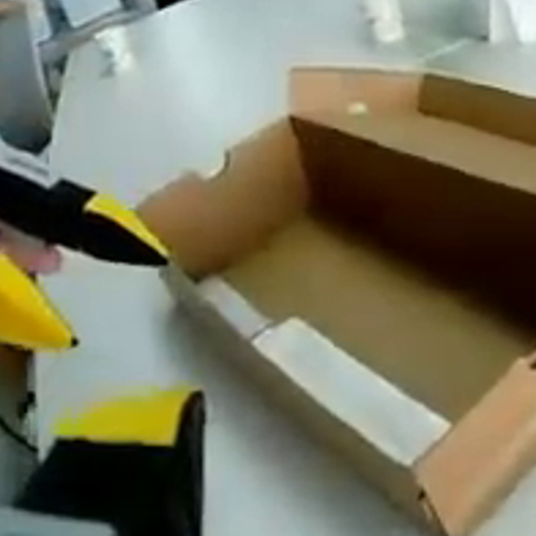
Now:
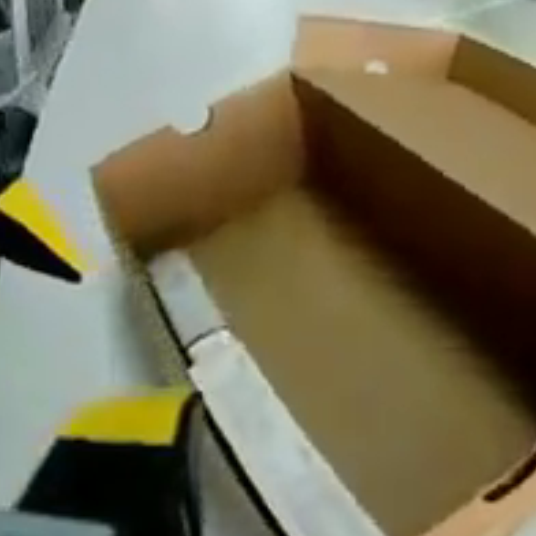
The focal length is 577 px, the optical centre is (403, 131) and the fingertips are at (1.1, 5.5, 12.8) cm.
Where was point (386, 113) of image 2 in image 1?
[380, 133]
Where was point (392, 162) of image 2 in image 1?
[392, 171]
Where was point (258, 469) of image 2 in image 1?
[331, 398]
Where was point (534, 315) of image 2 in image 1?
[534, 262]
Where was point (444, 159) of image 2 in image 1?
[439, 155]
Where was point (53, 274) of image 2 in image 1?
[146, 264]
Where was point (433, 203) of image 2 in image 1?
[437, 193]
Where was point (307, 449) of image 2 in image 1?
[370, 376]
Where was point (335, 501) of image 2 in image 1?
[400, 407]
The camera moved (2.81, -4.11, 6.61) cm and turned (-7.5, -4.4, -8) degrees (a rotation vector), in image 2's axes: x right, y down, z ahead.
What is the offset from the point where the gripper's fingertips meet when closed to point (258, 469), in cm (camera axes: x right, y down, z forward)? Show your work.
Match in image 1: (331, 398)
Lens distortion: too large to triangulate
Depth by eye ≈ 18.1 cm
Right of the camera ≈ -5.3 cm
Down from the camera ≈ 12.4 cm
Offset = (right, down, depth) - fingertips = (-5.3, 12.4, 18.1) - (1.1, 5.5, 12.8) = (-6.4, 6.9, 5.3) cm
Would closing now pinch that exact spot? no
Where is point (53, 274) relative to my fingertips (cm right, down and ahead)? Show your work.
Match in image 1: (146, 264)
Lens distortion: too large to triangulate
Depth by eye ≈ 20.2 cm
Right of the camera ≈ -14.5 cm
Down from the camera ≈ 5.9 cm
Offset = (right, down, depth) - fingertips = (-14.5, 5.9, 20.2) - (1.1, 5.5, 12.8) = (-15.6, 0.4, 7.4) cm
Would closing now pinch that exact spot? no
